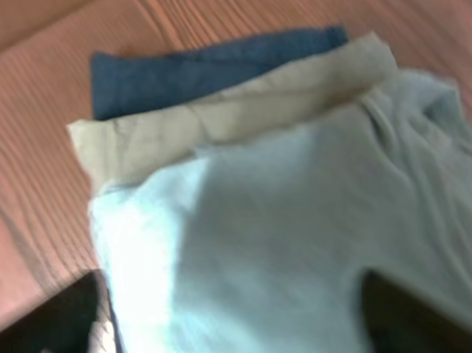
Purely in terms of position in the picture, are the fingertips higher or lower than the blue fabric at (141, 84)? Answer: lower
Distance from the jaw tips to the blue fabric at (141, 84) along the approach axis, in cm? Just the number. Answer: 20.5
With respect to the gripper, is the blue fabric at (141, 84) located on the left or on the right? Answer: left
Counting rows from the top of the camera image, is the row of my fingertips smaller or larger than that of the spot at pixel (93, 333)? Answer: smaller
